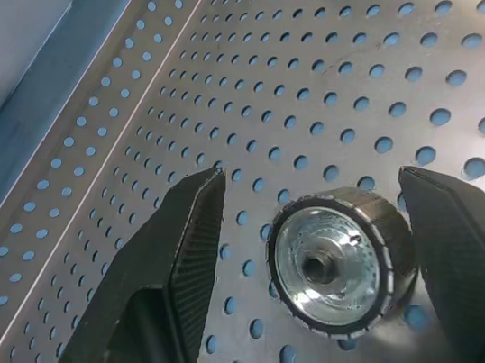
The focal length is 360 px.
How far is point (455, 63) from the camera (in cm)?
13.0
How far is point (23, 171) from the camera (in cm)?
22.3
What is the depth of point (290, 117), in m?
0.168
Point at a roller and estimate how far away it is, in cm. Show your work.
Location: (342, 267)
Edges: (298, 198), (383, 316)
Apparent size = √((383 − 298)² + (316 − 198)²) = 145 px
Real size ≈ 3.6 cm
Depth = focal length × real size ÷ apparent size = 360 × 3.6 ÷ 145 = 8.9 cm
